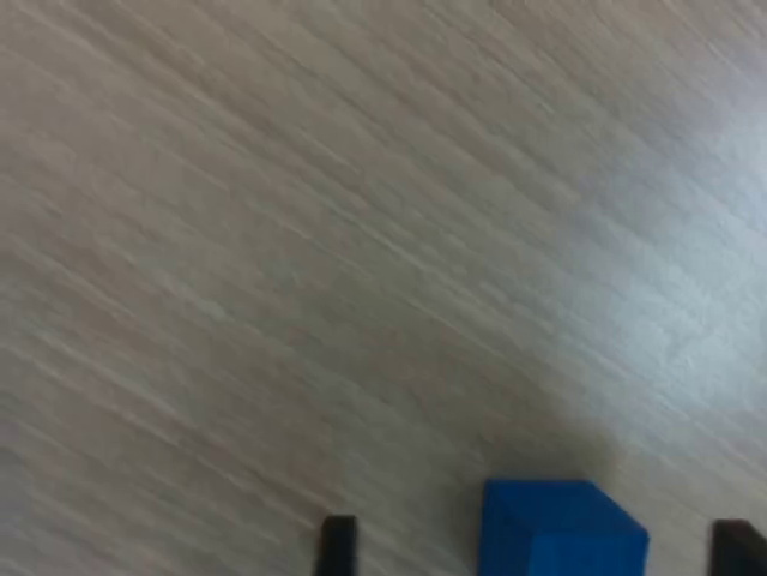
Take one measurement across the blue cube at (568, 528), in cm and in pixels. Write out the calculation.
Physical size ≈ 3.4 cm
Opposite edges: (482, 528), (642, 528)
Size in pixels = 642 - 482 = 160 px
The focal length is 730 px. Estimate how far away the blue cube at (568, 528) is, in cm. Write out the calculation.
Distance from the camera = focal length × physical size / size in pixels = 730 × 3.4 / 160 = 15.5 cm
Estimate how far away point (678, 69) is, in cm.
15.5
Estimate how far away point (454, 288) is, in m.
0.155
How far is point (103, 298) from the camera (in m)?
0.142
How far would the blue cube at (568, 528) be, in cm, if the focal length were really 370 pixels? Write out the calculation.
Distance from the camera = focal length × physical size / size in pixels = 370 × 3.4 / 160 = 7.9 cm
